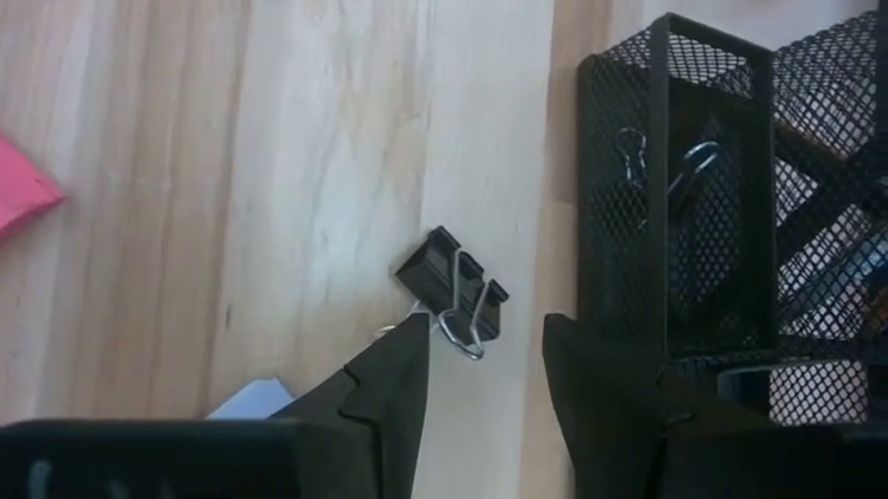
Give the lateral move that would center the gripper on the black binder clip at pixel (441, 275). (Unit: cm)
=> Left by 1.2 cm.
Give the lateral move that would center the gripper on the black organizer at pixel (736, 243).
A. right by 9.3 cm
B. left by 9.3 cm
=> A
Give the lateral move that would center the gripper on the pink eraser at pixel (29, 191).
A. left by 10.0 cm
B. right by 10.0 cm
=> A
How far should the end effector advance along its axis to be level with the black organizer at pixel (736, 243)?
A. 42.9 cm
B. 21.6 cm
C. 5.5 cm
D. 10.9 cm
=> C
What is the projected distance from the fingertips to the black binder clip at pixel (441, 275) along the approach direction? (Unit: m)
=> 0.023 m.
